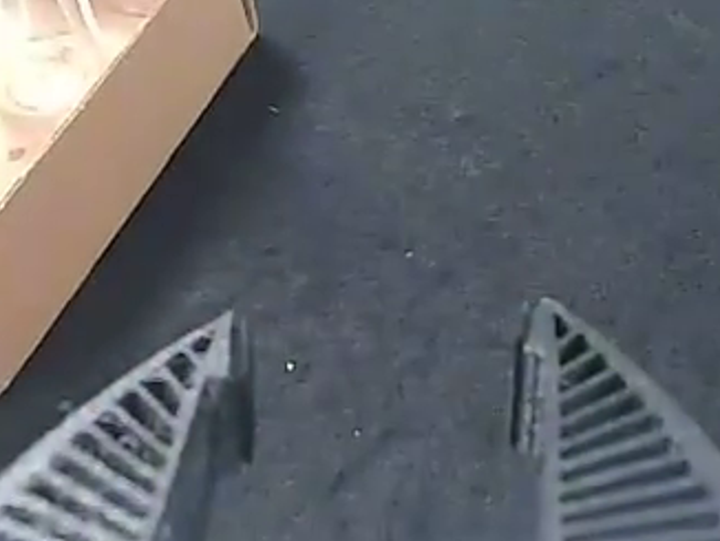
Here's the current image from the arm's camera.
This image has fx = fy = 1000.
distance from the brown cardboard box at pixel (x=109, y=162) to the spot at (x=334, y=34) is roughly 0.088 metres
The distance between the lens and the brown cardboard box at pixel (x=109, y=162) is 0.271 metres.
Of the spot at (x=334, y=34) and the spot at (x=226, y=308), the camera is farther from the spot at (x=334, y=34).
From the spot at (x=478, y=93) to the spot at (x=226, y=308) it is 0.098 metres.
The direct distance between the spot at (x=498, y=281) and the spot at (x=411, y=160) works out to 0.047 metres.
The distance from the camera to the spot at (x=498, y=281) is 0.259 metres.
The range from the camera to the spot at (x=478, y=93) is 0.293 metres.
